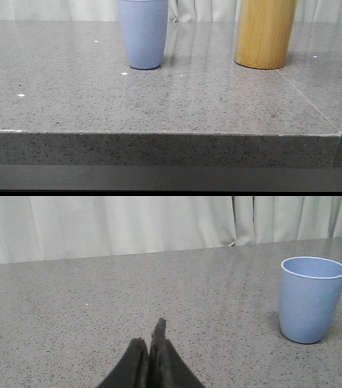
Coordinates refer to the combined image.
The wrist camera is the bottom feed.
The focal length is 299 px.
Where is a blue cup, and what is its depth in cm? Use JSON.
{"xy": [312, 300], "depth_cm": 38.3}
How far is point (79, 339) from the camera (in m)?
0.46
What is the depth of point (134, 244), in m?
0.82
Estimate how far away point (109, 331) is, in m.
0.47
